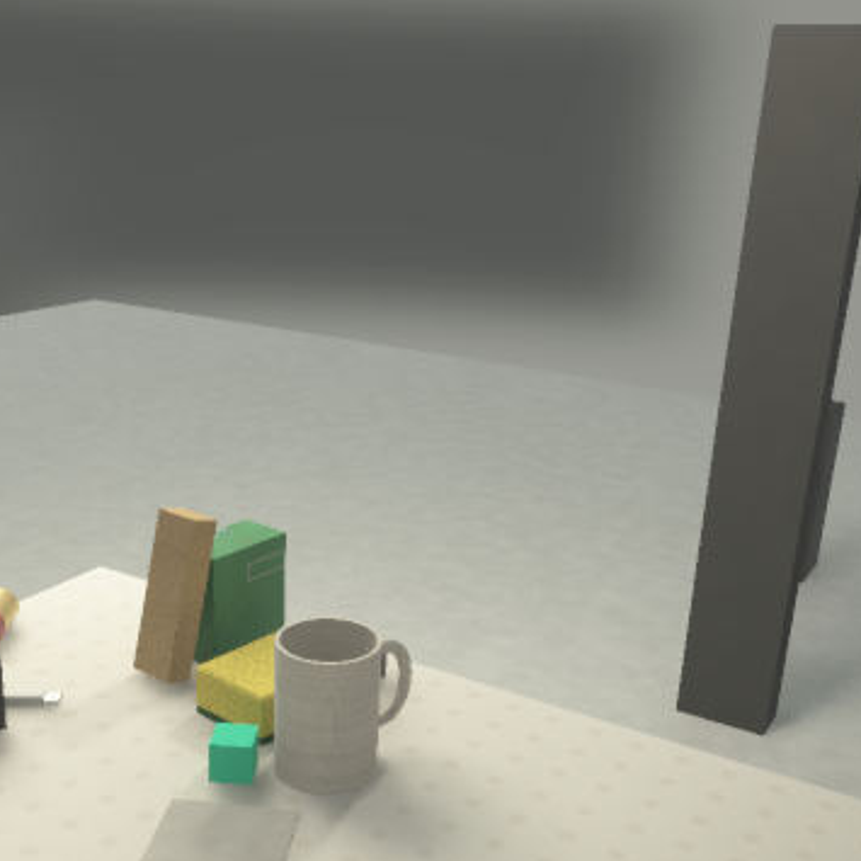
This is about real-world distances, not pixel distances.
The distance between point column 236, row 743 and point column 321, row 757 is 2.4 inches.
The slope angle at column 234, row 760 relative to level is 89°.
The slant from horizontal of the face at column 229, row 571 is 89°.
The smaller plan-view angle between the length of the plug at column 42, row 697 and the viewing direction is 83°.
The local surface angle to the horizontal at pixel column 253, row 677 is 1°.
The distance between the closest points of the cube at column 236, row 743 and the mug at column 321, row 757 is 0.4 inches.
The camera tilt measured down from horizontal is 16°.
